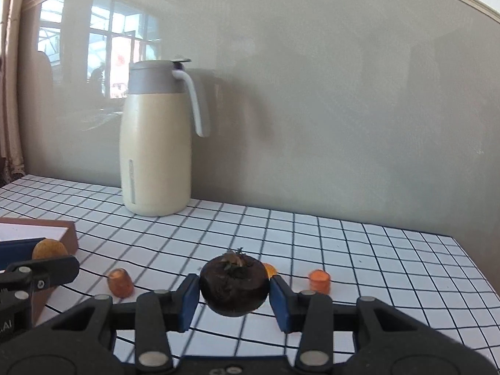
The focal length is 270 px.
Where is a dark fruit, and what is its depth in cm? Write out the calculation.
Pixel: (234, 282)
Edges: (204, 298), (265, 269)
Apparent span = sqrt((265 - 204)^2 + (298 - 269)^2) = 68 px
Real span ≈ 3.5 cm
Depth = focal length * real span / apparent span = 270 * 3.5 / 68 = 13.9 cm
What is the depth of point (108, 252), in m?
0.367
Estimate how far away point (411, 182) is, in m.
0.476
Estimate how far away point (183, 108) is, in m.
0.429
